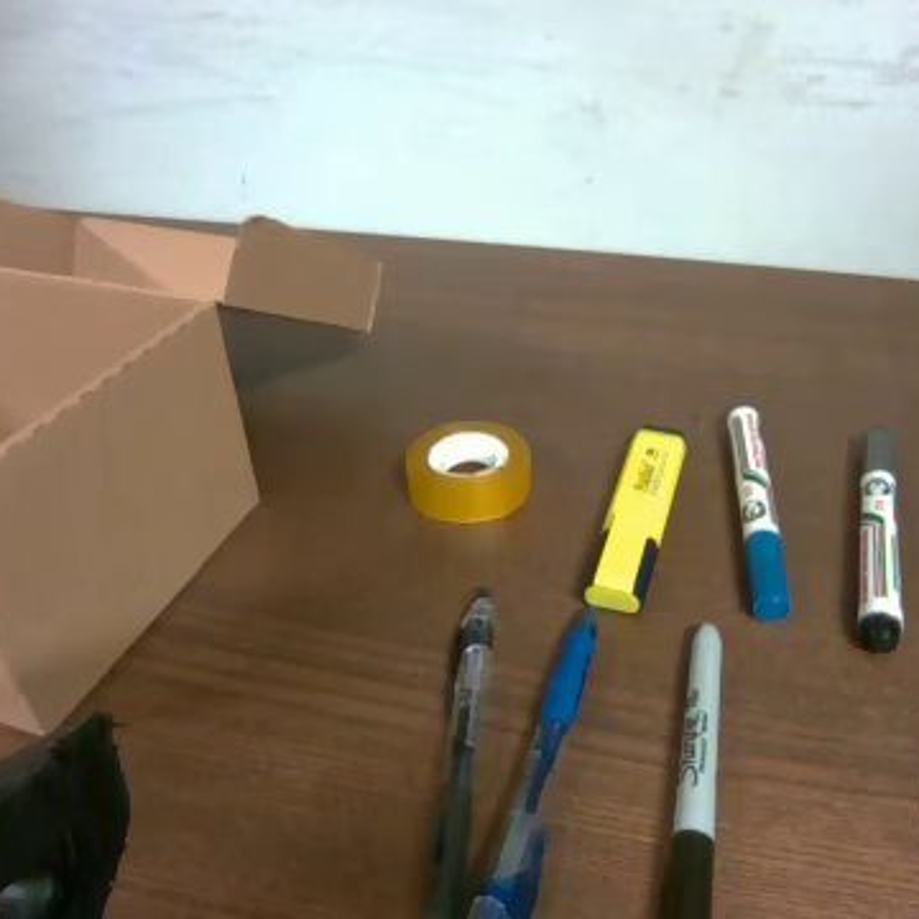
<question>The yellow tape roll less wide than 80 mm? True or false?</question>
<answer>true</answer>
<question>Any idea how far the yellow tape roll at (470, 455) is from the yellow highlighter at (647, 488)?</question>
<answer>82 mm</answer>
